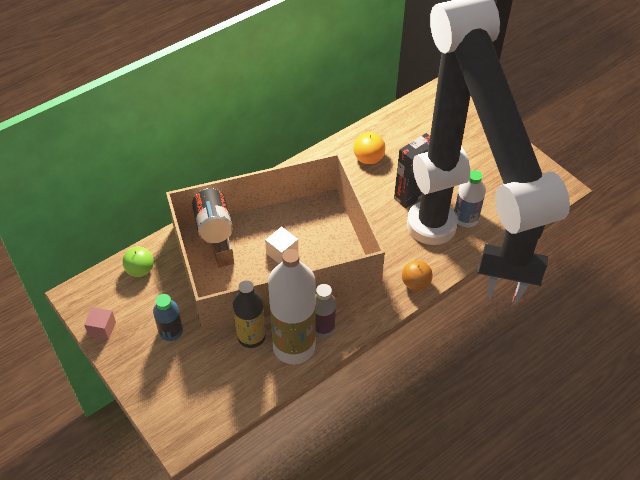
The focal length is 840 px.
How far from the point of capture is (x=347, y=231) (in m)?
1.929

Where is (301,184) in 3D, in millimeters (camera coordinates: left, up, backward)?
(43, 129, -1956)

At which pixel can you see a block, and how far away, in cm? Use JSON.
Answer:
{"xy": [100, 323], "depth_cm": 172.3}

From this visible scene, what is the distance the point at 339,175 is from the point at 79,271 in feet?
2.373

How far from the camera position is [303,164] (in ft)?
6.250

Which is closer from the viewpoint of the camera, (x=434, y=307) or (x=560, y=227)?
(x=434, y=307)

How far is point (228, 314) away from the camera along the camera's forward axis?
5.710 feet

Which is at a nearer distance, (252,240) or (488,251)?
(488,251)

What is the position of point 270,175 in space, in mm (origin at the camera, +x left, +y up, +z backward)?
(112, 146, -1899)

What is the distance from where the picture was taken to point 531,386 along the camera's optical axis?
8.791ft

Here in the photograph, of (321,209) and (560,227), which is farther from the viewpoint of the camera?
(560,227)

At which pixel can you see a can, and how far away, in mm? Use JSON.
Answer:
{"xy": [212, 216], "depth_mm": 1768}

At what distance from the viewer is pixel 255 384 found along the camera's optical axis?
1.689m

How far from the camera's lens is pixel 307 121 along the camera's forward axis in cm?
233.7

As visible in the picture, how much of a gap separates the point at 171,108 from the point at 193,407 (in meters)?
0.718

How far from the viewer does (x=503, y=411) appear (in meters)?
2.625

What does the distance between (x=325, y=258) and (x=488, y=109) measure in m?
0.581

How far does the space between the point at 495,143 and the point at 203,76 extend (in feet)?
2.652

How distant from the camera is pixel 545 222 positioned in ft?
4.678
